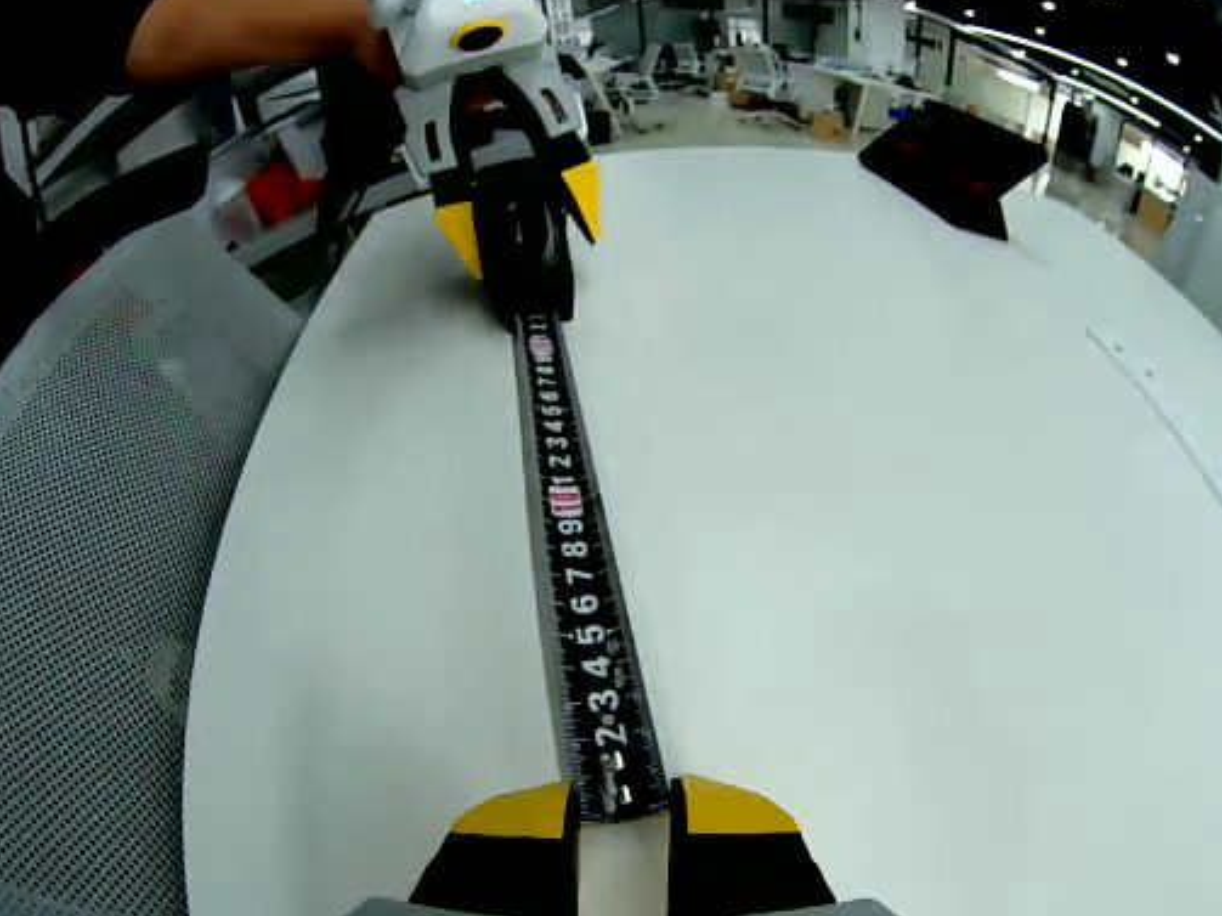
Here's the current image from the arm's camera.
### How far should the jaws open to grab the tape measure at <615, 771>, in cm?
2.5 cm

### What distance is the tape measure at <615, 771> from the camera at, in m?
0.118 m

